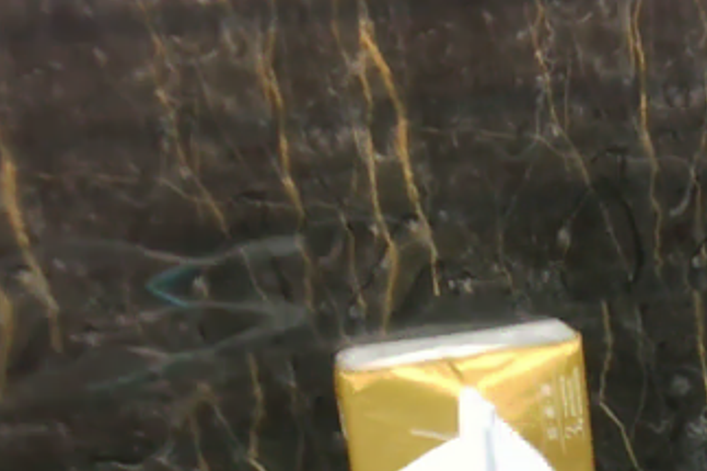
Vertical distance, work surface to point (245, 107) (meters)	0.00
